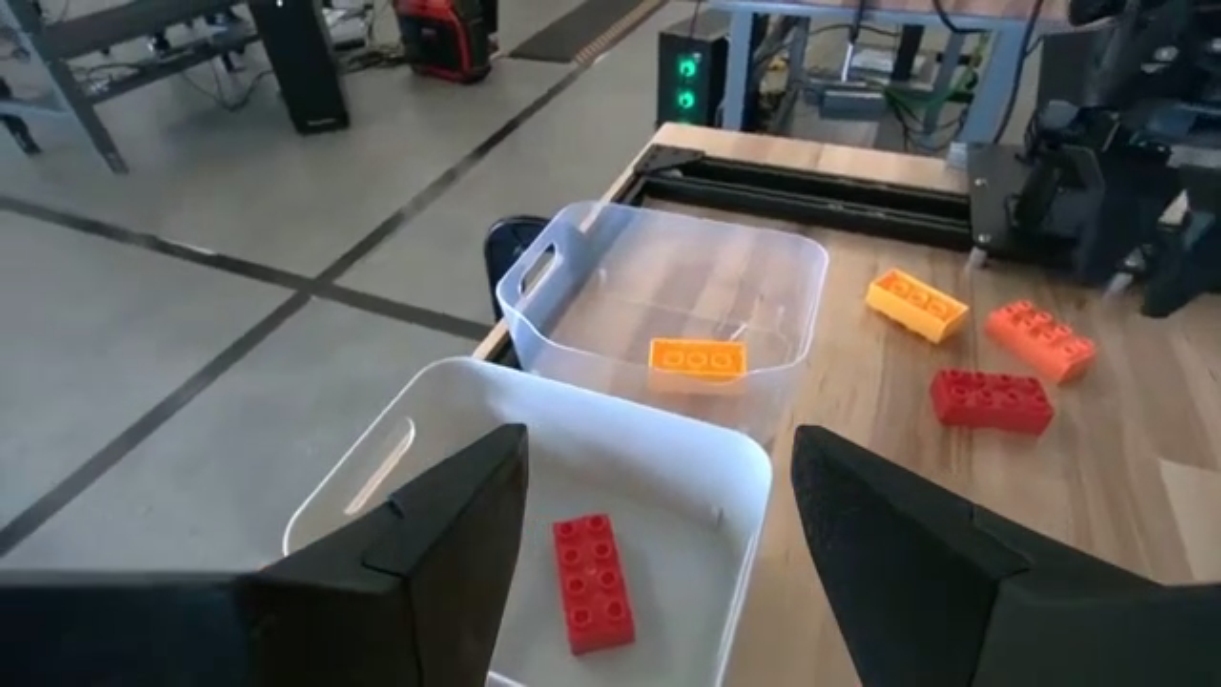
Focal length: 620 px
nearer of the red block near column 594, row 584 and the orange block near column 697, row 357 - The red block
the red block near column 594, row 584 aperture needed - 31 mm
real length of the red block near column 594, row 584 - 64 mm
